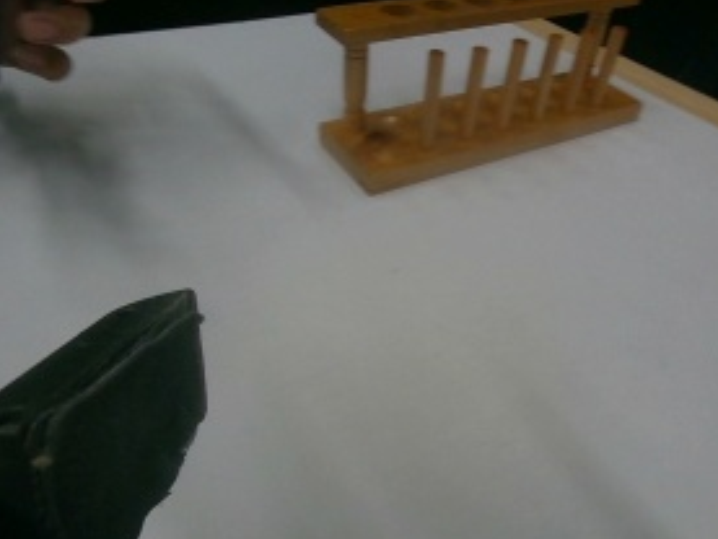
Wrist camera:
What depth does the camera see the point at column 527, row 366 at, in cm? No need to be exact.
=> 24 centimeters
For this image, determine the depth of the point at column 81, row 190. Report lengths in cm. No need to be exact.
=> 33 centimeters
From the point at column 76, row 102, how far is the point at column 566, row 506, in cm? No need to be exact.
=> 40 centimeters
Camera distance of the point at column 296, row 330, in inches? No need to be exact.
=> 10 inches
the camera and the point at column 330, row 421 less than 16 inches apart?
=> Yes
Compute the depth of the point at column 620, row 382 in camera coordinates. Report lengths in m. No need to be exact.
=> 0.23 meters
